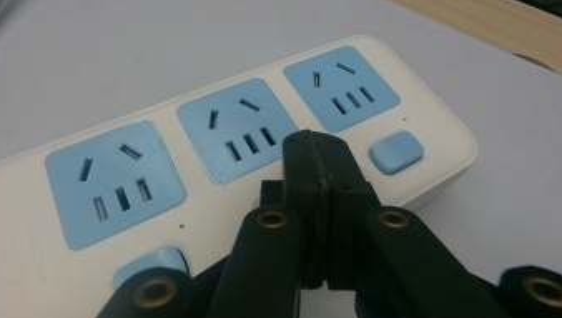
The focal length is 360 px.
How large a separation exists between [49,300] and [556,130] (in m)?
0.213

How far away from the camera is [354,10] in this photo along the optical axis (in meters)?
0.207

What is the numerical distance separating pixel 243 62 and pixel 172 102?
0.063m

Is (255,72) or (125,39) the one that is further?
(125,39)

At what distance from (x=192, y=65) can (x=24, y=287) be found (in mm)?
115

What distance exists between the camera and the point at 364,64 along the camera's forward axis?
0.471 feet

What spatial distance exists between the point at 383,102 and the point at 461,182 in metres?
0.053

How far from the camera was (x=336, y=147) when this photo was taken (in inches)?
3.63

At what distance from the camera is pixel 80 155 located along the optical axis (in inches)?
4.39

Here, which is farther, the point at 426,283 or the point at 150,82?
the point at 150,82

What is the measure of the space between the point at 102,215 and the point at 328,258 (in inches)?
2.59

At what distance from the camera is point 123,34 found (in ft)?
0.595

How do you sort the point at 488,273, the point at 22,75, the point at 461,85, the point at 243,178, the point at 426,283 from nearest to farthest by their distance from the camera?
the point at 426,283, the point at 243,178, the point at 488,273, the point at 22,75, the point at 461,85

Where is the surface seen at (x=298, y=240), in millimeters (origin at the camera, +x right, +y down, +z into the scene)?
(3, 15, 66)

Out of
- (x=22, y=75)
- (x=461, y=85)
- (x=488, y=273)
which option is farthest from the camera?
(x=461, y=85)

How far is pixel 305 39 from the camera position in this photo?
19.1cm

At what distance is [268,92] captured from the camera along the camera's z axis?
0.131 m

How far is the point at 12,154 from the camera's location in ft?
0.464

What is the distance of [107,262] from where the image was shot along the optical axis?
0.097m

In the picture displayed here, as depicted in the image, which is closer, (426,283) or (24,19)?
(426,283)

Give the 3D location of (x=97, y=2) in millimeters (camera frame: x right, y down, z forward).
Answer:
(-100, -85, 192)

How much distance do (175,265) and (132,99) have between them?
0.305ft

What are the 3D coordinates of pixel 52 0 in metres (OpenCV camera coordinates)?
(-0.124, -0.085, 0.189)
